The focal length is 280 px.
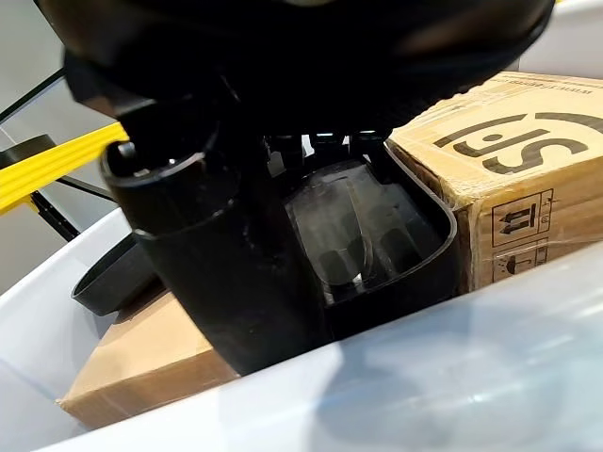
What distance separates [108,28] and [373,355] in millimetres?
67

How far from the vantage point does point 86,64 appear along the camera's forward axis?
0.045 m

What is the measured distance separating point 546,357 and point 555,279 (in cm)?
2.0

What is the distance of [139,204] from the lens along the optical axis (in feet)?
0.167

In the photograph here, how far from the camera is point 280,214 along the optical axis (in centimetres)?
6.5

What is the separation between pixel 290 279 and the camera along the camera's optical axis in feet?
0.218

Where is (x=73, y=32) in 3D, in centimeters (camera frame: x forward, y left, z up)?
(4.1, 3.3, 3.0)

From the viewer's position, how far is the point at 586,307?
0.057 meters

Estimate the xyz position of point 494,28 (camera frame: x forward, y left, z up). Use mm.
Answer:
(46, -32, 34)

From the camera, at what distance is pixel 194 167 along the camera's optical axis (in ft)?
0.160

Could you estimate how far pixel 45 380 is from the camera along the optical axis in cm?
25.0

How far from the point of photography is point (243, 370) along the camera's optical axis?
77mm

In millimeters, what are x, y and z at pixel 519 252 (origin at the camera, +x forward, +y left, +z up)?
(144, -110, -9)

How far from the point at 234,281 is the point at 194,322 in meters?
0.019

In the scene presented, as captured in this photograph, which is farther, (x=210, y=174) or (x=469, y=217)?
(x=469, y=217)

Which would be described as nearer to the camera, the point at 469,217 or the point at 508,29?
the point at 508,29

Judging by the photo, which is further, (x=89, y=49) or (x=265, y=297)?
(x=265, y=297)

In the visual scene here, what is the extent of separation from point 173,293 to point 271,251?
2.4 cm

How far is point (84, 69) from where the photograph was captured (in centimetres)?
4.6

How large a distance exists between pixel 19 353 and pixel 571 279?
373mm

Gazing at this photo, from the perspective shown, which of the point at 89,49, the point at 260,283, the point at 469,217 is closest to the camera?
the point at 89,49

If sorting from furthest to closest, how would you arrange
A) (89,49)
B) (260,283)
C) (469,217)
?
(469,217) → (260,283) → (89,49)

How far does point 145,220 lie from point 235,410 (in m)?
0.047
